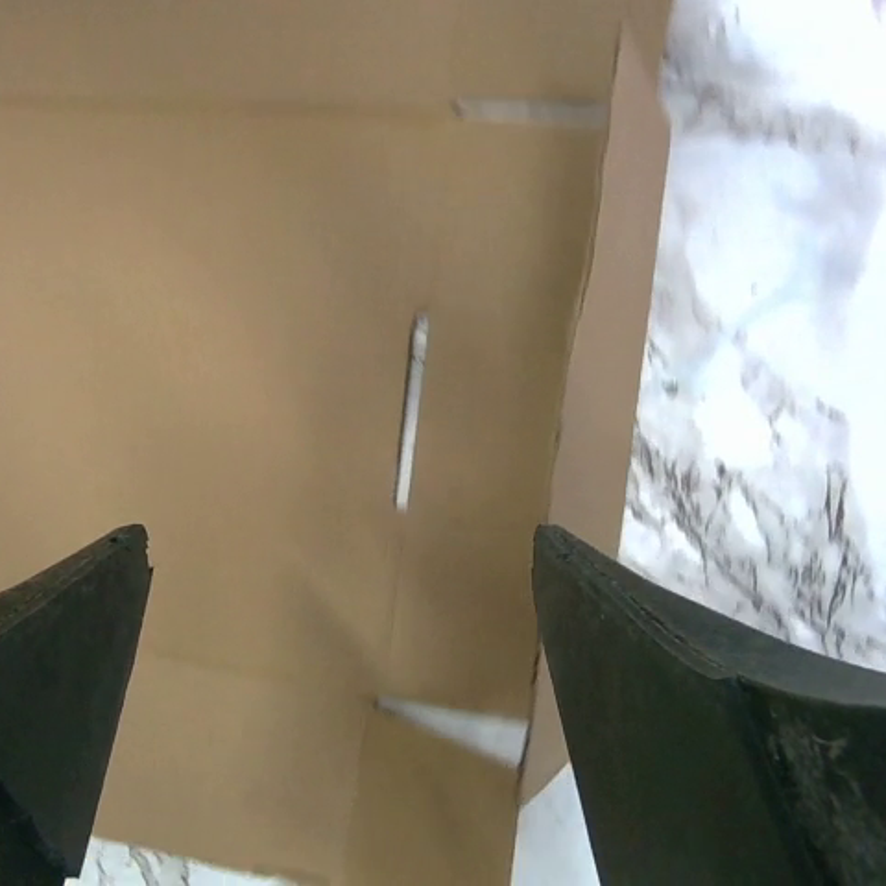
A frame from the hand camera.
1. How much does the wrist need to advance for the fingertips to be even with the box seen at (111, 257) in centimetres?
12.4 centimetres
2. Check whether the box lies right of the TCP.
no
